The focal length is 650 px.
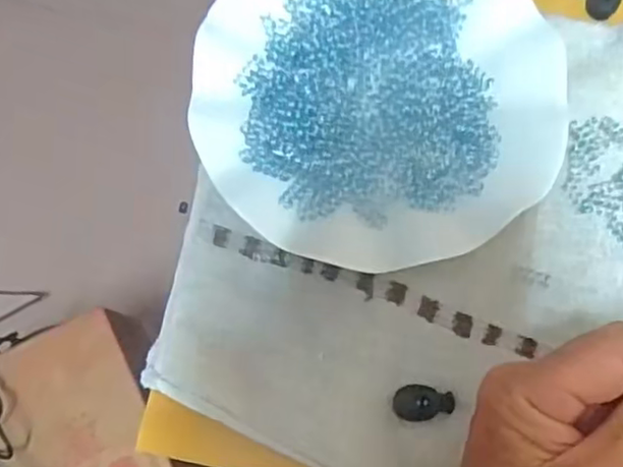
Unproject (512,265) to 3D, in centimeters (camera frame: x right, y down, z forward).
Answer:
(10.1, 1.6, 31.7)

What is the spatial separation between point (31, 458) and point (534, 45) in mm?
529

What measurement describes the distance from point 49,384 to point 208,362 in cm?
35.8

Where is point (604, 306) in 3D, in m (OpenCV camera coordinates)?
(0.144, 0.036, 0.305)

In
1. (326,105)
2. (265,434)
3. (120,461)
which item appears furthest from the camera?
(120,461)

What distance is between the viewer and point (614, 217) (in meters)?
0.317

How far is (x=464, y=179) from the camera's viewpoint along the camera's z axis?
31.8 cm

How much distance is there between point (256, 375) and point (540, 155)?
174 millimetres

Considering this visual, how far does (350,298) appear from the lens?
32.0 cm

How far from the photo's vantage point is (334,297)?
0.321 m

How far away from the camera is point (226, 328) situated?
1.033 feet

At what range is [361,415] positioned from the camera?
11.87 inches

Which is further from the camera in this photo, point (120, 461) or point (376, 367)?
point (120, 461)

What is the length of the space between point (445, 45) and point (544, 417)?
0.206 metres

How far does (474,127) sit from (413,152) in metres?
0.034

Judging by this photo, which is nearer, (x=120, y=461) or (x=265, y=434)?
(x=265, y=434)

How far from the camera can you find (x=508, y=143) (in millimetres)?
319

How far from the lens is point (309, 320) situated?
315mm

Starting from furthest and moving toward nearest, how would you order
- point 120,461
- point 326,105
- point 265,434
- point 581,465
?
point 120,461
point 326,105
point 265,434
point 581,465

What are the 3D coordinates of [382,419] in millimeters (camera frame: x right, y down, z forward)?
(34, 89, 301)

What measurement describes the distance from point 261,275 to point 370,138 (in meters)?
0.088

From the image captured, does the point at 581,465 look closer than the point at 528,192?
Yes

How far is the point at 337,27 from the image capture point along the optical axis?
349 millimetres
